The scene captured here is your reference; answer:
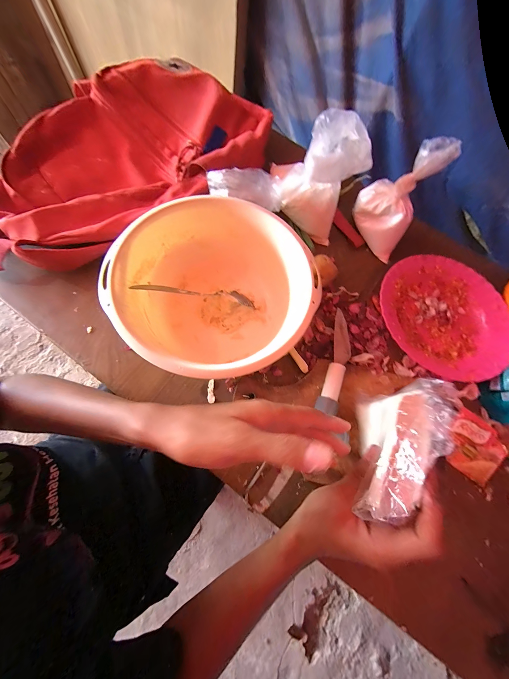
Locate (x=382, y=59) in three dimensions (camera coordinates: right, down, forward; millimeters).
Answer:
(268, -587, 500)

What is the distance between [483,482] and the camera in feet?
1.084

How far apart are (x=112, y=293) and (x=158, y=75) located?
45.8 cm

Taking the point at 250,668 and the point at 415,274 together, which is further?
the point at 250,668

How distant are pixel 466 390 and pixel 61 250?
2.058 ft

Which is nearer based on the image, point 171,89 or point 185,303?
point 185,303

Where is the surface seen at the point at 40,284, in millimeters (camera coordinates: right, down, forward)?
(-333, -86, 370)

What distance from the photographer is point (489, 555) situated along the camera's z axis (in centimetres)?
30.3

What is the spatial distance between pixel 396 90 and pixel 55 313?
80.4 centimetres

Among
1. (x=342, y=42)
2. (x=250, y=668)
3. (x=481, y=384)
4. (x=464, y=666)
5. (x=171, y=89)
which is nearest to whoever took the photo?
(x=464, y=666)

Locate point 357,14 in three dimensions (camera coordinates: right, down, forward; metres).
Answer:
(0.219, -0.694, 0.509)

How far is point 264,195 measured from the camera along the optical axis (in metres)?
0.364

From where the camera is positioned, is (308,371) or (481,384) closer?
(308,371)

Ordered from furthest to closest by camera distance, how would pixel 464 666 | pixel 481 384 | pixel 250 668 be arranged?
1. pixel 250 668
2. pixel 481 384
3. pixel 464 666

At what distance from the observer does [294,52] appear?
0.598m

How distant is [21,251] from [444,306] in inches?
25.15

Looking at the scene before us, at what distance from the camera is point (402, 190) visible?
0.372 m

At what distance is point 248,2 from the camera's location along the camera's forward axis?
1.910ft

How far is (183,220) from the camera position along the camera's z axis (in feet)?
1.090

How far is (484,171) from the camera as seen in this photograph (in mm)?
547

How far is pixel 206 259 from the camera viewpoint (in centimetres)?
38.2

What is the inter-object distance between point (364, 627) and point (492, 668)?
0.921 m

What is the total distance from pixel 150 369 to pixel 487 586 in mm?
506
